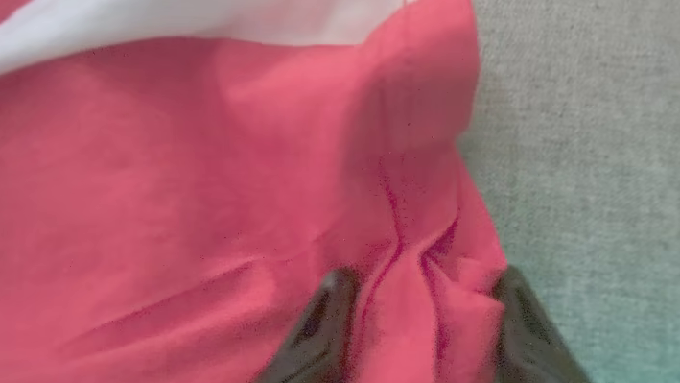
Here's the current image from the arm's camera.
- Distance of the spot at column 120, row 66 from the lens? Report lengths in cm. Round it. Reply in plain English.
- From the viewpoint of this photo, the spot at column 120, row 66 is 11 cm away.
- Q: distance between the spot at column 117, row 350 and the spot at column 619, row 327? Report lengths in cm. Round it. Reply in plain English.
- The direct distance between the spot at column 117, row 350 and the spot at column 619, row 327 works out to 9 cm.
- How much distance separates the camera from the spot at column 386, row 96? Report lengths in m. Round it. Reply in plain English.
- Seen from the camera, the spot at column 386, row 96 lies at a depth of 0.09 m.
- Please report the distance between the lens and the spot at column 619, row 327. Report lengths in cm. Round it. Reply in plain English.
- The depth of the spot at column 619, row 327 is 8 cm.
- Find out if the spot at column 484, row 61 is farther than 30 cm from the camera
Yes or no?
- No
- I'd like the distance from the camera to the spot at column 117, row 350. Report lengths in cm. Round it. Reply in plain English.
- The range from the camera to the spot at column 117, row 350 is 9 cm.
